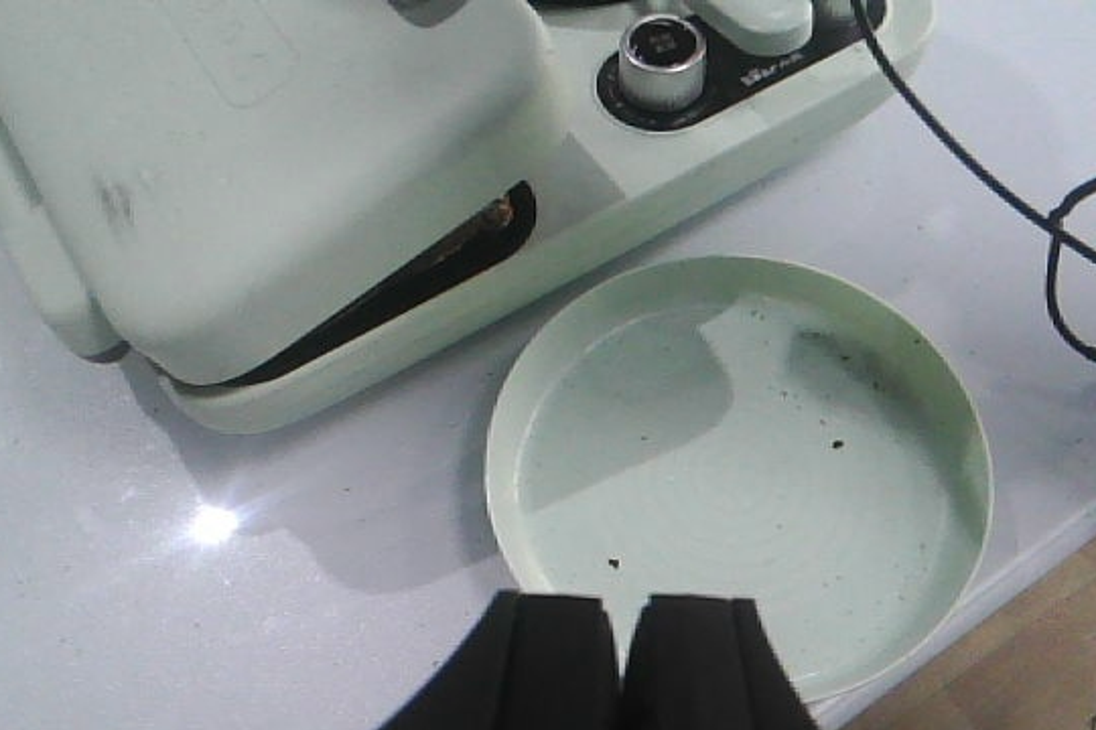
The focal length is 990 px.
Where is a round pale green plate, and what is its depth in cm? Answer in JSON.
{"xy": [727, 424], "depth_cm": 38.9}
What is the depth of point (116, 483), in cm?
38.3
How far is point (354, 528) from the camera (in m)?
0.375
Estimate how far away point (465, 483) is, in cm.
38.3
